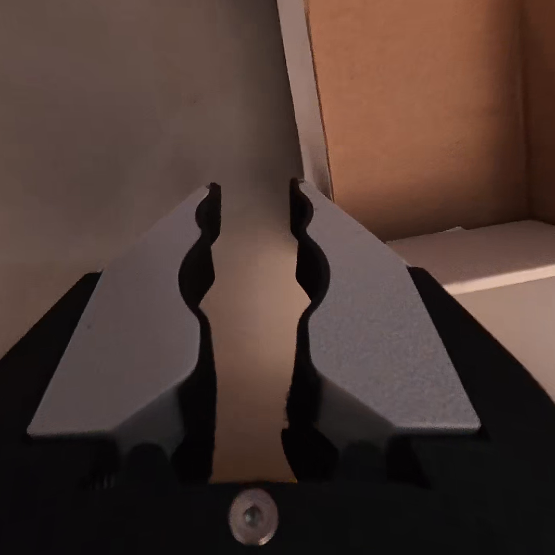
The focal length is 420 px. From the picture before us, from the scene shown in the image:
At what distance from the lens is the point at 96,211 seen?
0.582 ft

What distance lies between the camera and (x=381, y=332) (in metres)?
0.082

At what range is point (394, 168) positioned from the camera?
186 millimetres

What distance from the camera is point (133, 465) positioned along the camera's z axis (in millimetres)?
61

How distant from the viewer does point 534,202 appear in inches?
7.46

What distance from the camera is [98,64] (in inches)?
6.23

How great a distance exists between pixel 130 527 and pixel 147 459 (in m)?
0.010

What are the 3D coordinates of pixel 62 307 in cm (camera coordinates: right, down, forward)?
(-4.4, 0.5, 8.5)

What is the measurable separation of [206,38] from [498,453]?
167mm

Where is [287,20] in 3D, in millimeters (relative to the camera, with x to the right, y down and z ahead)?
(3, -97, 146)

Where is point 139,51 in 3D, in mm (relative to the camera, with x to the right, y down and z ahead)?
(-57, -93, 158)

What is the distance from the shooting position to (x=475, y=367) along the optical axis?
0.077 meters

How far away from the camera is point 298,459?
228 millimetres

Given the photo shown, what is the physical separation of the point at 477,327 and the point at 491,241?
0.107 meters

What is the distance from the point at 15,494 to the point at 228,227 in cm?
13.9

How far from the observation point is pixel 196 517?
2.12 inches
